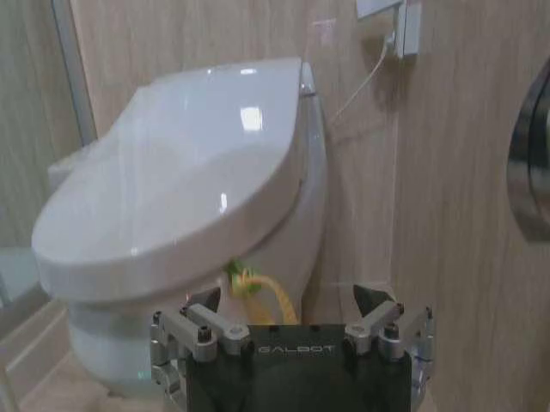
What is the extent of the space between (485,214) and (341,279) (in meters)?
0.51

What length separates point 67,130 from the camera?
0.95 m

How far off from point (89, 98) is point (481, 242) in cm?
112.5

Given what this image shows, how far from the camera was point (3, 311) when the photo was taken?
79.7 cm

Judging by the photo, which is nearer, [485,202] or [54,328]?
[485,202]

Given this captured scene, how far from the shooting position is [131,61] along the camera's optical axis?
2.914ft

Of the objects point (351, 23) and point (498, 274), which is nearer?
point (498, 274)

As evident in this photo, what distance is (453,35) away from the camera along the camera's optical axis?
0.55 m

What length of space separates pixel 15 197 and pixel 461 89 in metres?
1.21

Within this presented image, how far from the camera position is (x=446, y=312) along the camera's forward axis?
1.901ft

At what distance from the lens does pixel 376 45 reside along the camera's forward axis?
0.78 meters

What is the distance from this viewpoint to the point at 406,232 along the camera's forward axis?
824 mm

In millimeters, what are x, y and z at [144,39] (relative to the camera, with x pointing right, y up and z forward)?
(-421, 400, 870)

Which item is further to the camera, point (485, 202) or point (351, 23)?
point (351, 23)

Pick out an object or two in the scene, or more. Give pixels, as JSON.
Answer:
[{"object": "green-and-yellow band", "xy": [250, 283]}, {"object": "lid", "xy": [185, 176]}]

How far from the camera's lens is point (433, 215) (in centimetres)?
64.3

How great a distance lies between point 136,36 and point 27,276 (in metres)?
0.67

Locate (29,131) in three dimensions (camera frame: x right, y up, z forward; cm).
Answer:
(-79.2, 18.3, 87.8)
